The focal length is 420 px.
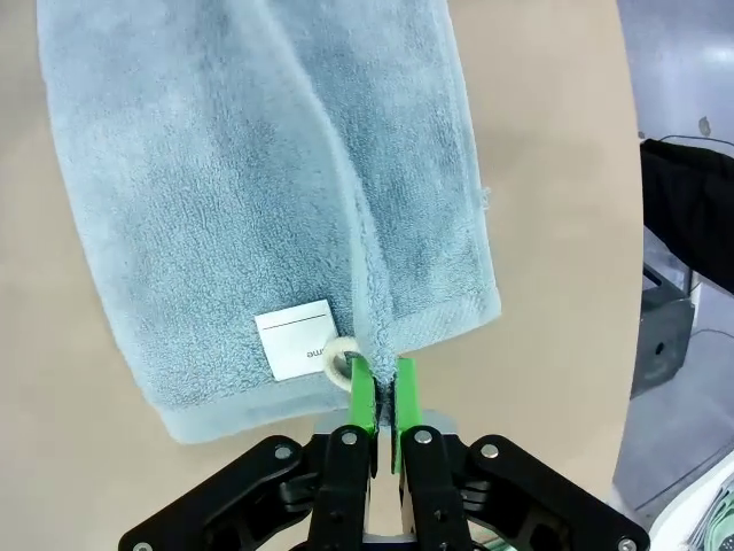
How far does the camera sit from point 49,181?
0.15 m

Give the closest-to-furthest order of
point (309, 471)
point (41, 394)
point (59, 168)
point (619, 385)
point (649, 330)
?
point (309, 471)
point (59, 168)
point (41, 394)
point (619, 385)
point (649, 330)

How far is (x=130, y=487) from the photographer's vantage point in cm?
21.1

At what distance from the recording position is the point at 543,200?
0.634 feet

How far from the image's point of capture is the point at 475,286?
7.95 inches

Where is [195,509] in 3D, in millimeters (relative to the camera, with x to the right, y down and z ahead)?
(-39, 50, 79)

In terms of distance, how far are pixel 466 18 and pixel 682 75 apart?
1.58 metres

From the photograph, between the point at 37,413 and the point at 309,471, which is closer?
the point at 309,471

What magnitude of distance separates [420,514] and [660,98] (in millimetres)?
1585

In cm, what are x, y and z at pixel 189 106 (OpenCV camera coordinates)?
(-7.3, -7.3, 14.8)

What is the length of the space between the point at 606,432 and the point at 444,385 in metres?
0.16

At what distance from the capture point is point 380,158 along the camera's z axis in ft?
0.56

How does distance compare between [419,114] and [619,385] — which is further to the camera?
[619,385]

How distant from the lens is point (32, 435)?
0.620 feet

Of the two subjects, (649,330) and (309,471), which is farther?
(649,330)

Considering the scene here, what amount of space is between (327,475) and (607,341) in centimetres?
21.5

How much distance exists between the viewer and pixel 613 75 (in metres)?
0.18

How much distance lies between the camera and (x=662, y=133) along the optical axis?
1.14 metres

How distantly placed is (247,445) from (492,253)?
16.6 centimetres

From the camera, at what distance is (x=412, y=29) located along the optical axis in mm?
155

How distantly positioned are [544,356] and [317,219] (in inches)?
5.96

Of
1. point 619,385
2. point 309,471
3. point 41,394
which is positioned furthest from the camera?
point 619,385

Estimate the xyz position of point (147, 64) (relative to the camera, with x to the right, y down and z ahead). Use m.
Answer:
(-0.094, -0.093, 0.141)
